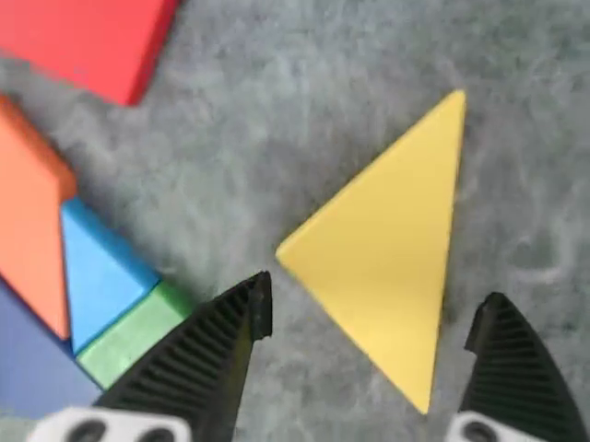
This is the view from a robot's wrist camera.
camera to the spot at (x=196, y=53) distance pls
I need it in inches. 4.6 inches
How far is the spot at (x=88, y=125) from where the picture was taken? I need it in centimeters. 12.2 centimeters
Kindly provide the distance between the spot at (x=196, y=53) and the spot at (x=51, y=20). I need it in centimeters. 3.8 centimeters
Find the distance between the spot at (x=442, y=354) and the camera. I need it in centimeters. 13.4 centimeters
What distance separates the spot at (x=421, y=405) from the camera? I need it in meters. 0.130 meters
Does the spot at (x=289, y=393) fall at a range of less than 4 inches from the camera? nope
